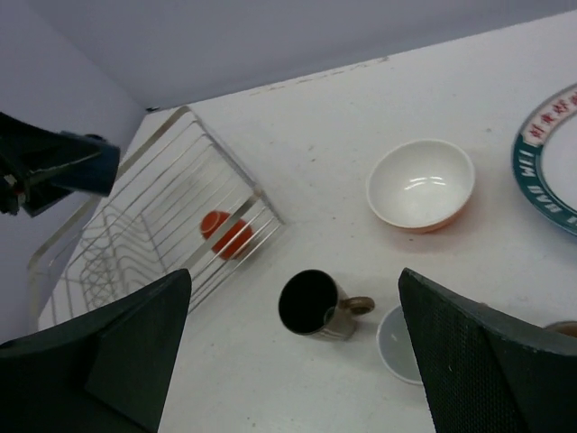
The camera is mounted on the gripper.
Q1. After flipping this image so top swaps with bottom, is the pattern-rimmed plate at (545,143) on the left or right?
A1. Right.

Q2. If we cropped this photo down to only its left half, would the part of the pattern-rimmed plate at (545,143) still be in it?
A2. No.

